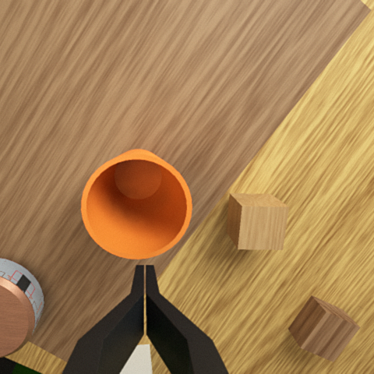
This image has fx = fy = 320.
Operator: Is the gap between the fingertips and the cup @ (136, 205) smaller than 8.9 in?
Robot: Yes.
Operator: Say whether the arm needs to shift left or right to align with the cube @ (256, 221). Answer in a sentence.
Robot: In this image, the cube @ (256, 221) sits on the gripper's right.
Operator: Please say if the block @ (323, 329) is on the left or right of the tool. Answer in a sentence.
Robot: With the gripper as reference, the block @ (323, 329) sits to the right.
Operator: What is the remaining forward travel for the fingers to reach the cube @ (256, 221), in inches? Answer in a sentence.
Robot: To be level with the cube @ (256, 221), the gripper must still advance 2.9 in.
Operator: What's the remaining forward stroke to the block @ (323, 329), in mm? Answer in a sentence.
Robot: Along where the gripper points, the separation between its tips and the block @ (323, 329) is 85 mm.
